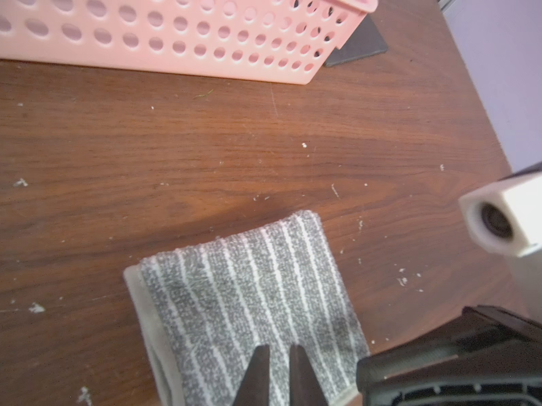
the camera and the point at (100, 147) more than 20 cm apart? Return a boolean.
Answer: false
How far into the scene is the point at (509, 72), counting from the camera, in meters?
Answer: 0.477
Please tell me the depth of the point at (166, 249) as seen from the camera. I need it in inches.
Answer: 5.8
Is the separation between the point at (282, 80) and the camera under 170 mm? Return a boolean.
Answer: false
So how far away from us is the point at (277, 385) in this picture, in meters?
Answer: 0.136
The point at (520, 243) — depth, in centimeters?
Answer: 10.3
